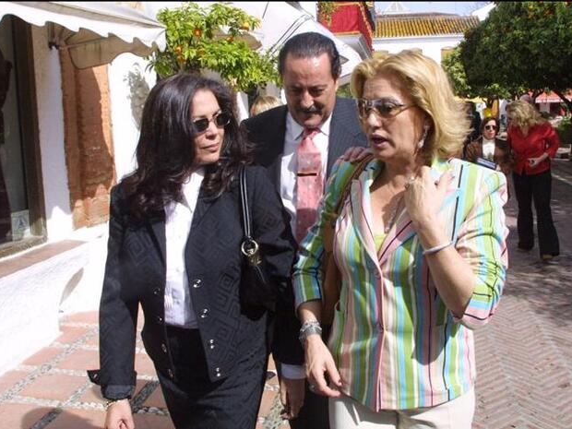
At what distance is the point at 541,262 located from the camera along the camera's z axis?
7.72m

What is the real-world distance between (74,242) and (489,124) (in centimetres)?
584

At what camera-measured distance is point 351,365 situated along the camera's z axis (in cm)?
201

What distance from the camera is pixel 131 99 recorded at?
6.79 metres

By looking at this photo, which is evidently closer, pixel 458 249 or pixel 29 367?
pixel 458 249

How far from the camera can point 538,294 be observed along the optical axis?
6531 mm

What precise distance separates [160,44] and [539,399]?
3.66 metres

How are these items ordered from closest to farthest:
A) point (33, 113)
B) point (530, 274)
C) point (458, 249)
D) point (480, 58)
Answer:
point (458, 249), point (33, 113), point (530, 274), point (480, 58)

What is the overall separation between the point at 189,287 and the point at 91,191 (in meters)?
4.28

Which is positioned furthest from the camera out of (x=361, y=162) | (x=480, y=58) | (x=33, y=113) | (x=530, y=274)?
(x=480, y=58)

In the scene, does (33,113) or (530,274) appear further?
(530,274)

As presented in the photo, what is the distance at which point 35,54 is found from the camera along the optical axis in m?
5.31

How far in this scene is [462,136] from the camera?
6.33 ft

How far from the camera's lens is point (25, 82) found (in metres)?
5.31

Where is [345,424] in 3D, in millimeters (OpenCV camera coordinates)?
(190, 672, 2037)

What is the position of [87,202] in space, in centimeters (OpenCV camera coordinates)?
(-187, -11, 599)

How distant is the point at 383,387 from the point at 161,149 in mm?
1053

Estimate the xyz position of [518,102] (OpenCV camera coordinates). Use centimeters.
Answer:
(285, -137, 784)

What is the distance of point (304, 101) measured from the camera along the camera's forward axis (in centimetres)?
250

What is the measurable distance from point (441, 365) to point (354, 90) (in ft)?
2.94

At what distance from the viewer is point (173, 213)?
2179 mm

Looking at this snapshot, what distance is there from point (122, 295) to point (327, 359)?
755 millimetres

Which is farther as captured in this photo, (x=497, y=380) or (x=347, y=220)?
(x=497, y=380)
